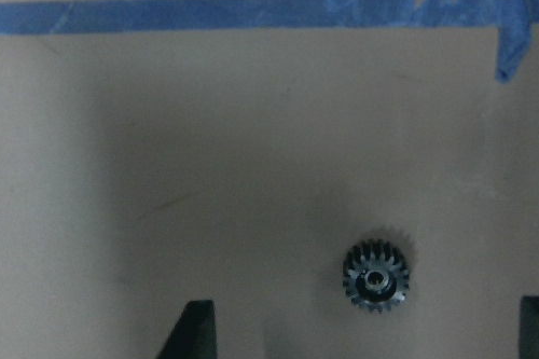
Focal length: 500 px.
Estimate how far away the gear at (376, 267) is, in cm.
16.0
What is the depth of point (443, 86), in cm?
15.5
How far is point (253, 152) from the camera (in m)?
0.16
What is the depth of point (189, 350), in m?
0.12
